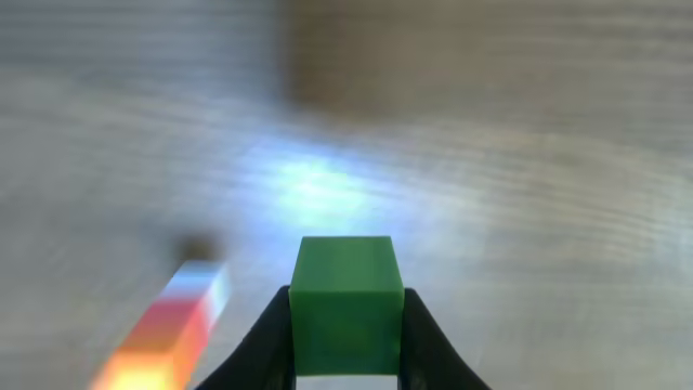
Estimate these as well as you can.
Euclidean pixel <74, 320>–the green cube at <347, 298>	23.0 centimeters.
the green cube at <347, 298> distance to camera	8.0 centimeters.
pixel <26, 146> z-depth	18.3 centimeters.
pixel <227, 367> vs pixel <172, 127> closest	Pixel <227, 367>.
camera-to-pixel <74, 320> distance	22.3 centimeters.
pixel <194, 346> distance to camera	17.8 centimeters.
distance from camera to pixel <484, 233>	20.5 centimeters.
